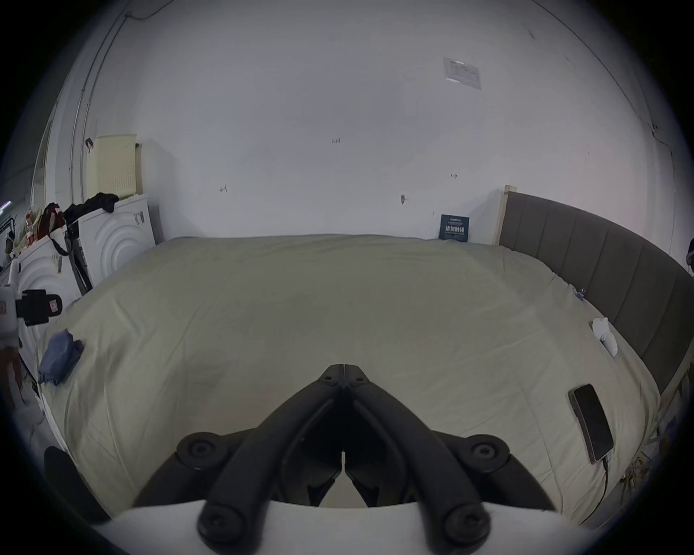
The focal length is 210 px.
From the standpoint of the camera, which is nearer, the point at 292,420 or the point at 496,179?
the point at 292,420

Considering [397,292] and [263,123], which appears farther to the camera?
[263,123]

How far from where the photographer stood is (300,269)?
1.985 feet

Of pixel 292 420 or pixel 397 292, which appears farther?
pixel 397 292

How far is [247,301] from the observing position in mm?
439

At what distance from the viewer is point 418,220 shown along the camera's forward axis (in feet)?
3.329

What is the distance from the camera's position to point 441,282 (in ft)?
1.754

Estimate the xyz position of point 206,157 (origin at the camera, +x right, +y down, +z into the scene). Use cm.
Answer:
(-81.4, -69.5, 87.1)

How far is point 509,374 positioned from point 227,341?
0.501 meters

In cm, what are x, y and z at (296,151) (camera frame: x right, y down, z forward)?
(-25.4, -63.0, 87.7)

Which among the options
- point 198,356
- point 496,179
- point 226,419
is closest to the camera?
point 226,419

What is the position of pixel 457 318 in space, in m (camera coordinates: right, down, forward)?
(0.235, 0.087, 0.394)

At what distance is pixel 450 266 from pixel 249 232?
1.028 metres

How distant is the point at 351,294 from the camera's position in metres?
0.480

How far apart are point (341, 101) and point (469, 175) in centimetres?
75.8

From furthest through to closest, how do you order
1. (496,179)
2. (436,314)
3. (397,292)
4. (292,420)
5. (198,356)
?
(496,179) → (397,292) → (436,314) → (198,356) → (292,420)

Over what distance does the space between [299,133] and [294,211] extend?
40.8 cm

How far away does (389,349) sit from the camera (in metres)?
0.329

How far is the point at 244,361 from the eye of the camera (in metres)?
0.289

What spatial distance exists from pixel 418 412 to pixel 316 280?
40.3 centimetres

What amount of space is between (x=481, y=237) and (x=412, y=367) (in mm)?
1068

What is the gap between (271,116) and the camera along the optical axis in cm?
78.7

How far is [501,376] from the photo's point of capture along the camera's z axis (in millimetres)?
254
